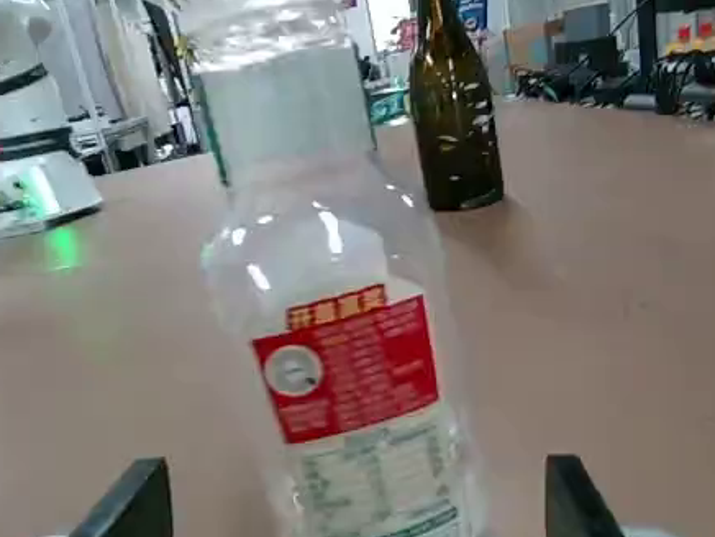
1. What's the range from the camera to pixel (714, 219)?
~18.8 inches
2. Distance from camera to pixel (525, 319): does it exceed 20 inches? True or false?
false
3. how far is pixel (30, 278) from pixel (97, 345) in real life
~12.5 inches
